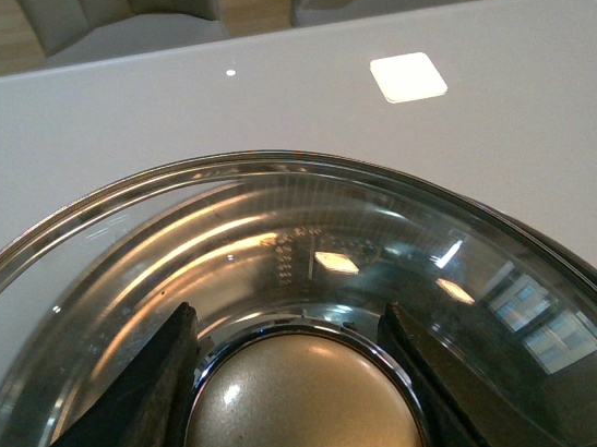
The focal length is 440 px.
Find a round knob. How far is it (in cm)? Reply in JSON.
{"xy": [305, 421], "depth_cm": 7.4}
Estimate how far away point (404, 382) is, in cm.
8.0
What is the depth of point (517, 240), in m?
0.163
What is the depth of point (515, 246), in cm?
16.3
